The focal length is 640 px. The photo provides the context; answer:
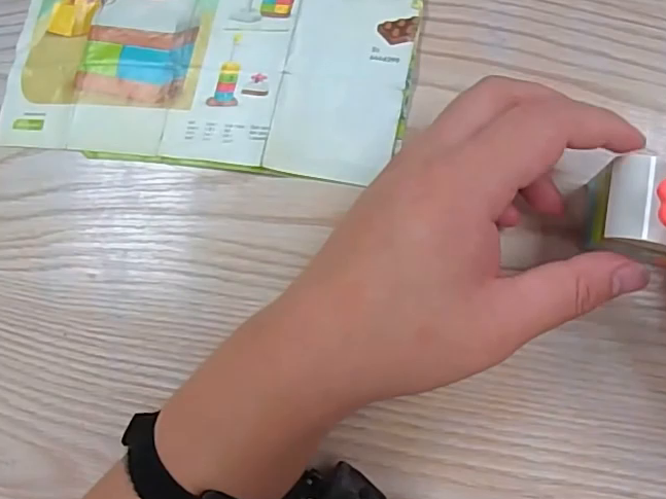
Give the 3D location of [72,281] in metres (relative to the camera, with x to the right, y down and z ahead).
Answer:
(-0.142, 0.013, 0.329)

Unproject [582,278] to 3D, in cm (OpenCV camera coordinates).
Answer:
(8.7, 0.7, 21.1)

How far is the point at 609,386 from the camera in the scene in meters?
0.27

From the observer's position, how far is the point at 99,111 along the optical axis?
0.33 m

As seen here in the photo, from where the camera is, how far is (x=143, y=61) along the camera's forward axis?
0.32 metres

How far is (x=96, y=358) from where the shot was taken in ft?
1.06

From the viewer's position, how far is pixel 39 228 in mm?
338

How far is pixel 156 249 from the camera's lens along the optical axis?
1.050 feet

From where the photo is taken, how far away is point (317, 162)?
30.3 cm

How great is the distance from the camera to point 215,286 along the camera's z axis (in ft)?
1.03

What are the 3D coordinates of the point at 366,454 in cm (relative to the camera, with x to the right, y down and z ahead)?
(1.6, 9.7, 29.1)

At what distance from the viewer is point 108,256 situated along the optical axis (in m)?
0.33
